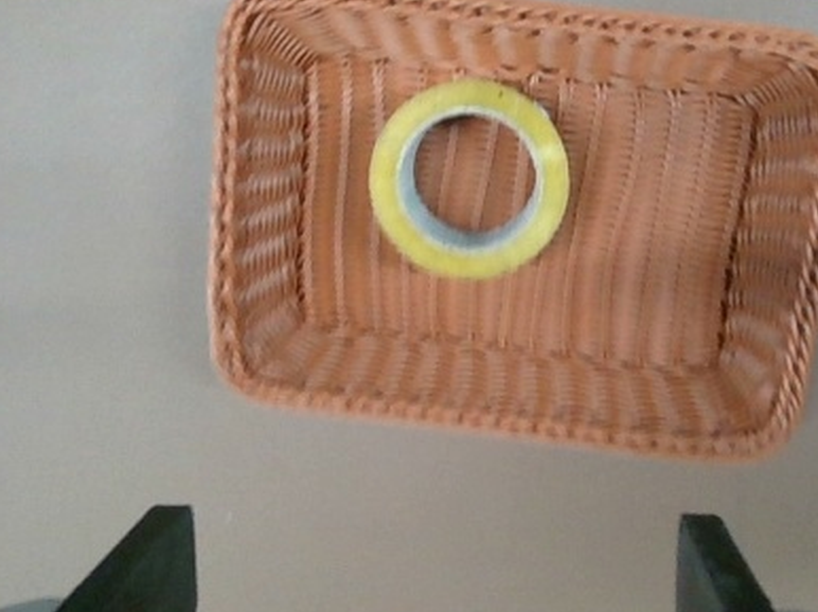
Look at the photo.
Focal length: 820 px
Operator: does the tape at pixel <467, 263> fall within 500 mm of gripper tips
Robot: Yes.
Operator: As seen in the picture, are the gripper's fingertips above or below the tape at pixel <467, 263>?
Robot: Below.
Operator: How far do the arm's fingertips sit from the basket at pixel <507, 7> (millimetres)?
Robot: About 331 mm.
